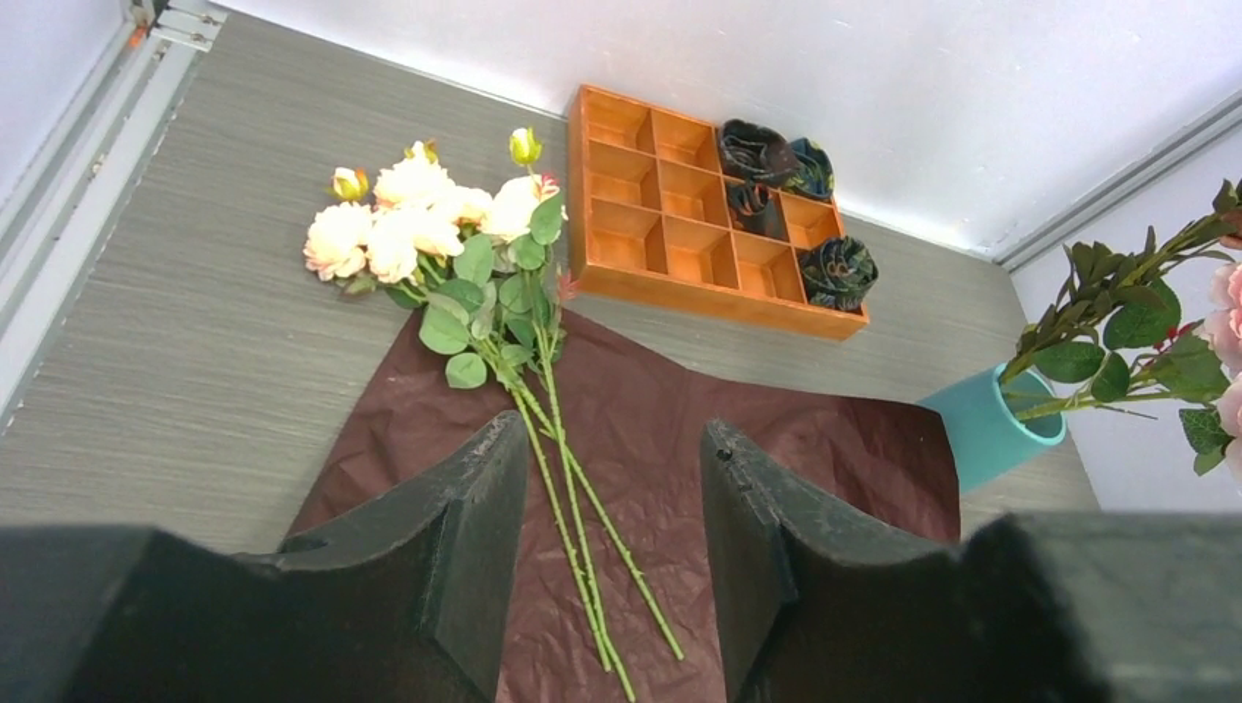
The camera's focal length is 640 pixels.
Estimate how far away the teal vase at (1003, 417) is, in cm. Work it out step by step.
Physical size ≈ 8.2 cm
Edge pixels: (949, 443), (1052, 394)
Size in pixels = √((1052 - 949)² + (443 - 394)²) = 114 px
Depth = focal length × physical size / size in pixels = 640 × 8.2 / 114 = 46.0 cm
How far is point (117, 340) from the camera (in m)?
0.453
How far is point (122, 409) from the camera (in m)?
0.434
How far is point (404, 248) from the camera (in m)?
0.512
